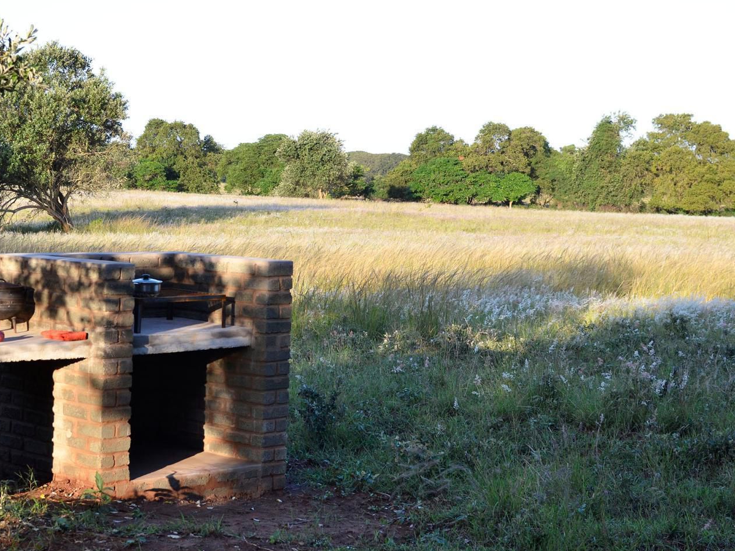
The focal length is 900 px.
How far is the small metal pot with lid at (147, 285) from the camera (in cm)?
568.8
